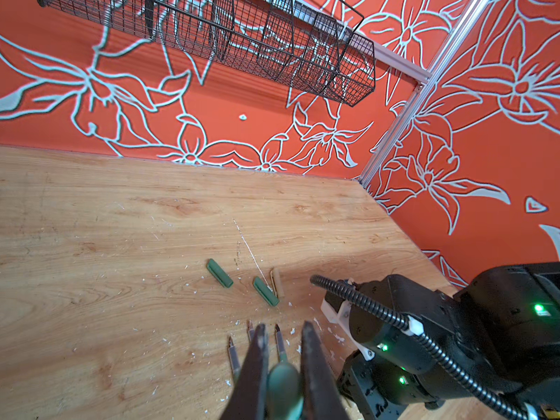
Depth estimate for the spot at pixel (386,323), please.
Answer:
~16.6 centimeters.
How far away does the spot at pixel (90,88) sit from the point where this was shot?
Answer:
~44.8 centimeters.
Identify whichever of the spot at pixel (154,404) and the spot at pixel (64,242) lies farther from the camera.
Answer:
The spot at pixel (64,242).
